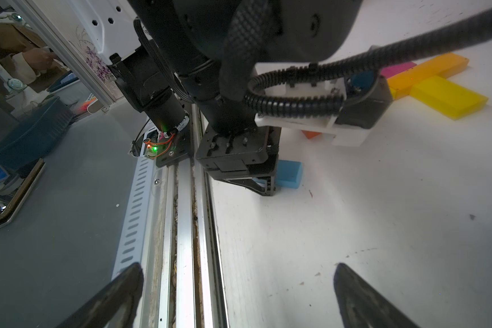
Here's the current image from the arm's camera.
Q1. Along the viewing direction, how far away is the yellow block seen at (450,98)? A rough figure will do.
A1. 21 cm

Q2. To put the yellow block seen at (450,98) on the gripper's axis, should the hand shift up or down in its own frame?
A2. up

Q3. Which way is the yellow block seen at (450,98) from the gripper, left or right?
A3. right

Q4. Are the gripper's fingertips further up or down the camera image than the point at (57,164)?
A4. down

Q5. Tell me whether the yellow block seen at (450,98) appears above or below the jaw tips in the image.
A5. above

